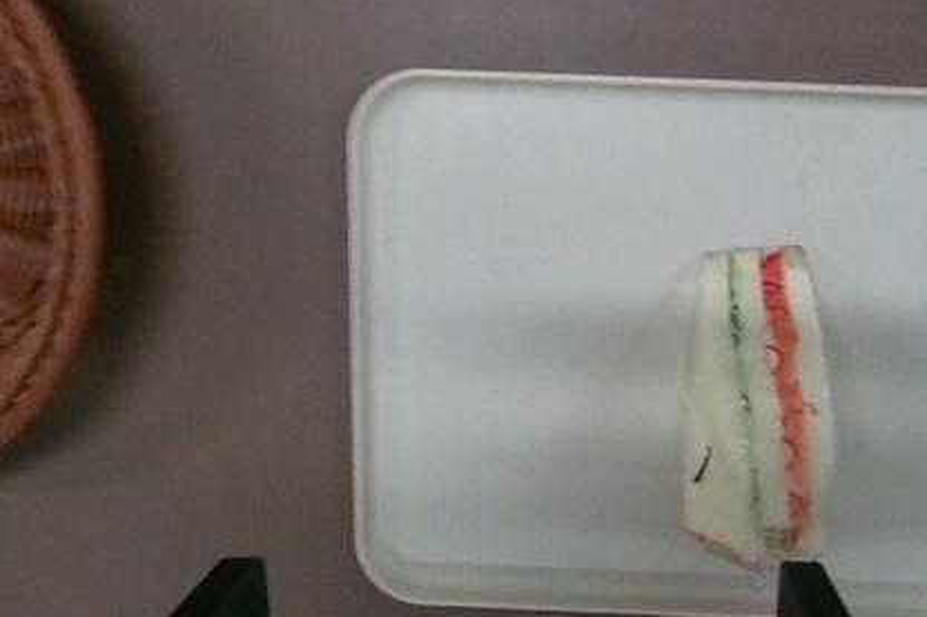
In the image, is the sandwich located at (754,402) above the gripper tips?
yes
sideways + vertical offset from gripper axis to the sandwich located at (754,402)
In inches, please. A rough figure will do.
3 inches right / 1 inch down
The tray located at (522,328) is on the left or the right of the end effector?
left
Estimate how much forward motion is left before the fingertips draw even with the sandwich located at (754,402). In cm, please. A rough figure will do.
20 centimeters
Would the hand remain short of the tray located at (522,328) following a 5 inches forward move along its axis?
yes
